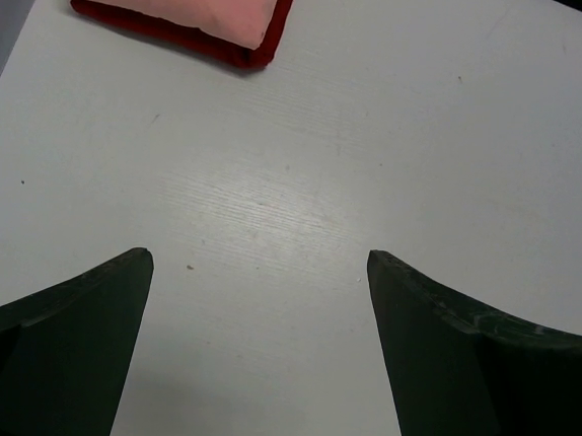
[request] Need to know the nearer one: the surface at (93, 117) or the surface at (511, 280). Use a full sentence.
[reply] Checking the surface at (93, 117) against the surface at (511, 280), the one with less depth is the surface at (93, 117).
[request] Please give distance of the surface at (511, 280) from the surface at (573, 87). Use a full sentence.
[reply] In the real scene, the surface at (511, 280) and the surface at (573, 87) are separated by 28.5 cm, point to point.
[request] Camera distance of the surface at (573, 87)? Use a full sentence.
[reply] The z-distance from the camera to the surface at (573, 87) is 55.0 cm.
